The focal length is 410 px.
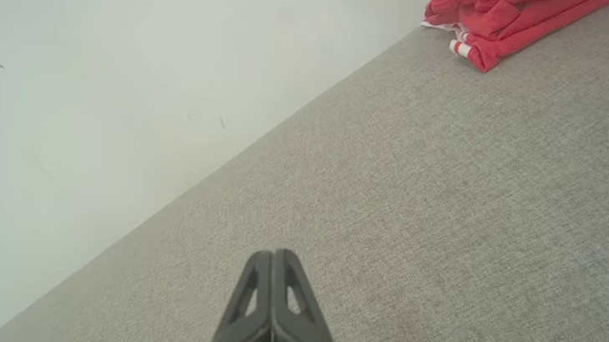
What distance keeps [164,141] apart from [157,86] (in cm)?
8.2

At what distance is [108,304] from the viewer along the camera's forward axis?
1.126ft

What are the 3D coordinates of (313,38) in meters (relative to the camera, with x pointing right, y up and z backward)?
(0.012, 0.181, -0.616)

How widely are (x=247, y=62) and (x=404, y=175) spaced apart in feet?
1.364

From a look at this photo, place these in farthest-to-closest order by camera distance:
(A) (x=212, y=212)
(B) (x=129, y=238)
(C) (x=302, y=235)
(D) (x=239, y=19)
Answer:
(D) (x=239, y=19), (B) (x=129, y=238), (A) (x=212, y=212), (C) (x=302, y=235)

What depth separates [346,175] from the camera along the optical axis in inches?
11.63

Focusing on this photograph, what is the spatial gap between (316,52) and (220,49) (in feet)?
0.442

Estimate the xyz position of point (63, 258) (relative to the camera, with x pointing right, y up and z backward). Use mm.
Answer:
(-440, -156, -708)

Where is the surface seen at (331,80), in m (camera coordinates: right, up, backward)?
(0.040, 0.130, -0.640)

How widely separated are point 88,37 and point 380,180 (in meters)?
0.498

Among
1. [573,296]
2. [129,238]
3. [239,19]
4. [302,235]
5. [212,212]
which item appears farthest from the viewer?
[239,19]

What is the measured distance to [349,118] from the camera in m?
0.369

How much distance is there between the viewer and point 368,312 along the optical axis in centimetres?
19.4

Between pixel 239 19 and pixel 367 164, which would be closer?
pixel 367 164

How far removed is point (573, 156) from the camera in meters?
0.205

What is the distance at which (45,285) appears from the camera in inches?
28.48

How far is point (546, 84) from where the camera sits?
0.835 feet

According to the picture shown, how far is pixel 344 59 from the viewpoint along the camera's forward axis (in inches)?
24.84

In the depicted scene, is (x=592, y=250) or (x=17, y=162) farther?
(x=17, y=162)

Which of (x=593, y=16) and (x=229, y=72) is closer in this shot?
(x=593, y=16)

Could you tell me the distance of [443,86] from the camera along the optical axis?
0.316m

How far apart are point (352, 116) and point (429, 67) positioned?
0.071 meters

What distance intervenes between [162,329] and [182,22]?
0.446 metres
